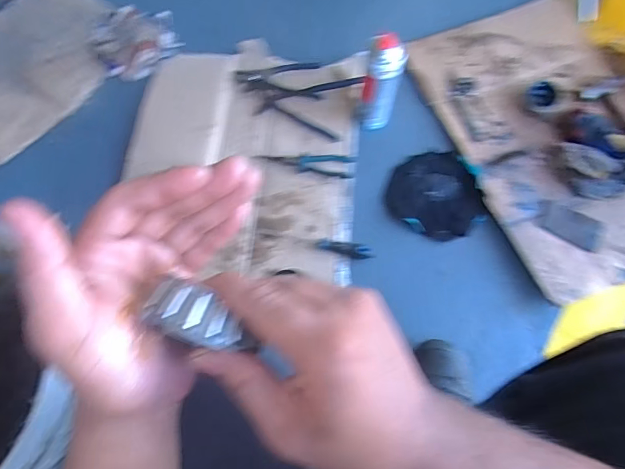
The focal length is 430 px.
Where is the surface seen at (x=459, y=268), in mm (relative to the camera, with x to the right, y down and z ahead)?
(275, 63, 805)

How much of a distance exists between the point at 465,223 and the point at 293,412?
0.713 metres

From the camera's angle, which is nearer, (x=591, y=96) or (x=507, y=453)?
(x=507, y=453)

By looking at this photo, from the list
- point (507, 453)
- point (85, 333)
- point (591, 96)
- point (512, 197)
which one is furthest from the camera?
point (591, 96)

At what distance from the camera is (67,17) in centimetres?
103.7

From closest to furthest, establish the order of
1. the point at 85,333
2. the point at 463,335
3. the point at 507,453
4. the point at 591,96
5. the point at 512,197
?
the point at 85,333
the point at 507,453
the point at 463,335
the point at 512,197
the point at 591,96

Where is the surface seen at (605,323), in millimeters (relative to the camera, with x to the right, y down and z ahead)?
(546, 165, 804)

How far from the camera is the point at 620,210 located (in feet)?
2.787

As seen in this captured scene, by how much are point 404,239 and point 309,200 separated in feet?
0.659

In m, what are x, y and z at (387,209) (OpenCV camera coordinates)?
(0.150, -0.049, 0.853)

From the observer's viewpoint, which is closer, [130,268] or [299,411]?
[299,411]

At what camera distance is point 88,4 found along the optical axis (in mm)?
1054

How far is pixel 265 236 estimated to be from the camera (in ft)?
2.728

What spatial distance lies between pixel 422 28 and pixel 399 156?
2.456ft

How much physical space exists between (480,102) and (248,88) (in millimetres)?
516

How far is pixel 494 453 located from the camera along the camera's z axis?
0.702 ft

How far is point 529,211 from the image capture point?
2.744 feet

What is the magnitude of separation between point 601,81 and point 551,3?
0.846 ft

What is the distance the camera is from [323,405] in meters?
0.187

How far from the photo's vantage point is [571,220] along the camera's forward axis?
83.5 cm

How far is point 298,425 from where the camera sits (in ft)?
0.634

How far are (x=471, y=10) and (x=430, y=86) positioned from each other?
0.576m

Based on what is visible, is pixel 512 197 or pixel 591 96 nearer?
pixel 512 197
